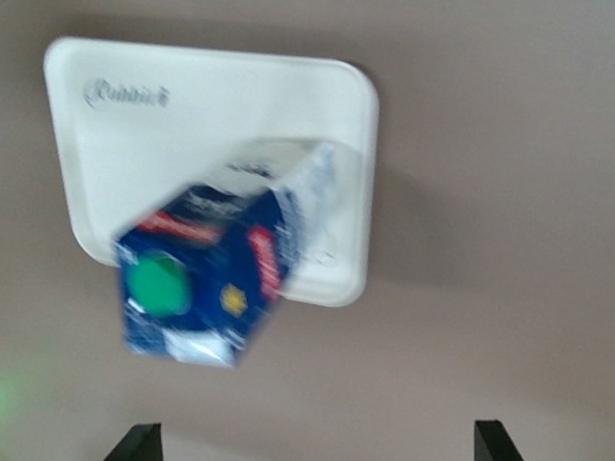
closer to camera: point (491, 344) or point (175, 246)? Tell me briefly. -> It looks like point (175, 246) is nearer.
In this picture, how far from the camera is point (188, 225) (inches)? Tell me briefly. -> 12.2 inches, roughly.
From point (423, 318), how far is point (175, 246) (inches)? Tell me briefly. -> They're about 10.7 inches apart.
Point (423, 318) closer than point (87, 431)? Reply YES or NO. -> YES.
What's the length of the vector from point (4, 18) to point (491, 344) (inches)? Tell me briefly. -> Roughly 21.1 inches.
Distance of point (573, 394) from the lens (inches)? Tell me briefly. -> 18.1 inches from the camera.
